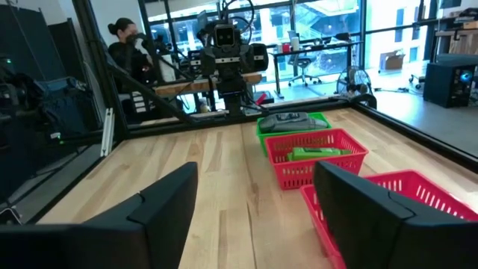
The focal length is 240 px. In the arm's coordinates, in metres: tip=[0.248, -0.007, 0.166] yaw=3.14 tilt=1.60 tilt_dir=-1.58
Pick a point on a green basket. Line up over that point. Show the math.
Green basket: at (261, 137)
Where the gripper would land: below the picture
Error right in the picture ≈ 0.019 m
Error up in the picture ≈ 0.379 m
Picture right, in the arm's axes = (cos(yaw), sin(yaw)) = (cos(3.14), sin(3.14)) = (-1.000, 0.002)
Picture up, in the arm's axes = (-sin(yaw), cos(yaw)) = (-0.002, -1.000)
Move = error right × picture right + error up × picture up = 0.019 × (-1.000, 0.002) + 0.379 × (-0.002, -1.000) = (-0.020, -0.379) m
Target = tip + move = (0.248, -0.007) + (-0.020, -0.379) = (0.228, -0.386) m
Length of the move = √((-0.020)² + (-0.379)²) = 0.380 m
Lined up already (within 0.02 m)? 0.380 ≥ 0.02, so no
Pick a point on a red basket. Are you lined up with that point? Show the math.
Red basket: at (294, 172)
Where the gripper would land: below the picture
Error right in the picture ≈ 0.058 m
Error up in the picture ≈ 0.249 m
Picture right, in the arm's axes = (cos(yaw), sin(yaw)) = (cos(3.14), sin(3.14)) = (-1.000, 0.002)
Picture up, in the arm's axes = (-sin(yaw), cos(yaw)) = (-0.002, -1.000)
Move = error right × picture right + error up × picture up = 0.058 × (-1.000, 0.002) + 0.249 × (-0.002, -1.000) = (-0.058, -0.249) m
Target = tip + move = (0.248, -0.007) + (-0.058, -0.249) = (0.190, -0.256) m
Length of the move = √((-0.058)² + (-0.249)²) = 0.256 m
Lined up (within 0.02 m)? 0.256 ≥ 0.02, so no
